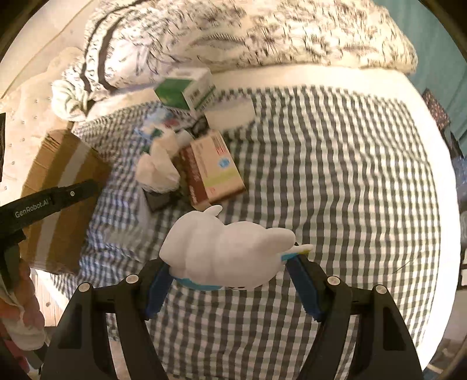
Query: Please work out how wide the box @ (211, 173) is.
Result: ~72 mm
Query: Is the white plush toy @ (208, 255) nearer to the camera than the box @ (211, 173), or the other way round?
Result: the white plush toy
